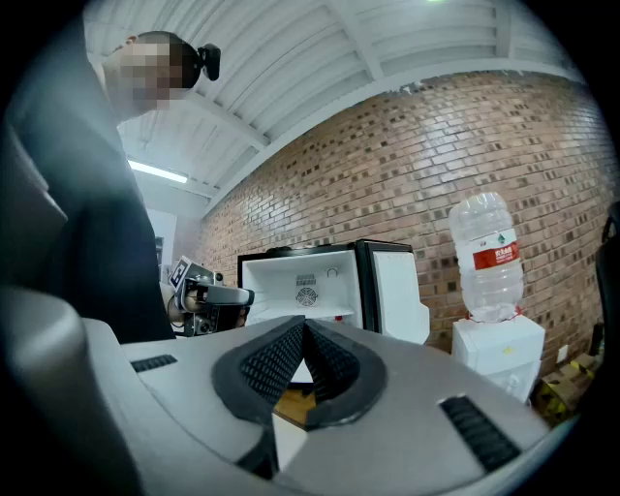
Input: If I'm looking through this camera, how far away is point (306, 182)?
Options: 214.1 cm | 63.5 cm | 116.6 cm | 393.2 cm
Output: 116.6 cm
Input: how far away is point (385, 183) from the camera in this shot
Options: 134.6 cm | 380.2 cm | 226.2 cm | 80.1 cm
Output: 80.1 cm
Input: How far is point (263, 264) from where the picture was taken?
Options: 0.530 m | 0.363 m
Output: 0.530 m
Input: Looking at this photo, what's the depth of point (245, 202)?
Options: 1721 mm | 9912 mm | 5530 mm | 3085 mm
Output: 1721 mm
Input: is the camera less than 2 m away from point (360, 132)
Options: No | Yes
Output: Yes
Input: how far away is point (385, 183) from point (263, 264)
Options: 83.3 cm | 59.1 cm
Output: 83.3 cm
